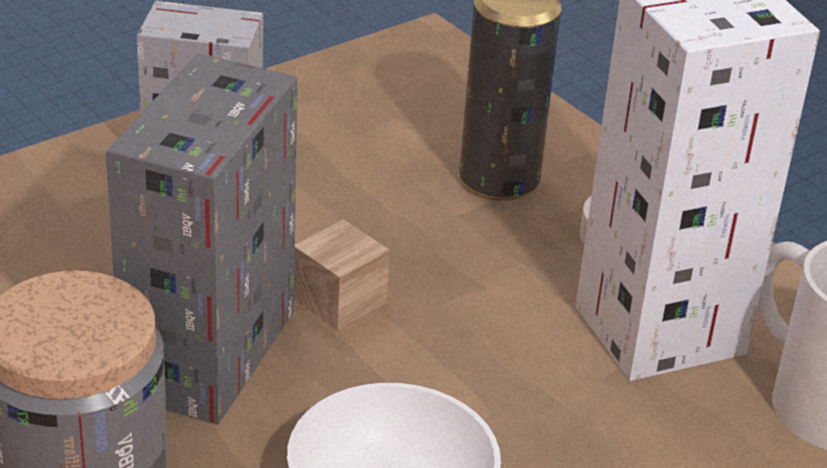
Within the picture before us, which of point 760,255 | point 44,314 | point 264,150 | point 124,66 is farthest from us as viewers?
point 124,66

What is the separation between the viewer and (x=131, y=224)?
0.84 meters

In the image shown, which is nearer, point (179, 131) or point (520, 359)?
point (179, 131)

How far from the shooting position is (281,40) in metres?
2.44

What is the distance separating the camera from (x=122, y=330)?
802 millimetres

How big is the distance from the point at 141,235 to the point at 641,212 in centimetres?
26.2

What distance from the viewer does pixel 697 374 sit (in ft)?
3.12

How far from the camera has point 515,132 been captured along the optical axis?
3.425ft

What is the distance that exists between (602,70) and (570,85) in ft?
0.22

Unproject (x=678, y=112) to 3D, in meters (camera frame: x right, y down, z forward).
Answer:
(0.132, -0.060, 0.839)

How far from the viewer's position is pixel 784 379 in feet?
3.00

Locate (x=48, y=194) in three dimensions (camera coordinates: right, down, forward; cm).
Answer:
(-22.9, -2.5, 105.7)

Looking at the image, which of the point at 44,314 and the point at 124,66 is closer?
the point at 44,314

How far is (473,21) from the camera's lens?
102.3cm

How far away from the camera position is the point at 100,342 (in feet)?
2.60

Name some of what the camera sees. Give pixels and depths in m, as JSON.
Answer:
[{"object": "jar", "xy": [80, 374], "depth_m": 0.775}, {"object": "box", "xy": [690, 176], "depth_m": 0.868}]

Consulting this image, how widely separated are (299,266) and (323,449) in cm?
13.7

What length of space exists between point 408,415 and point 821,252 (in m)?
0.24
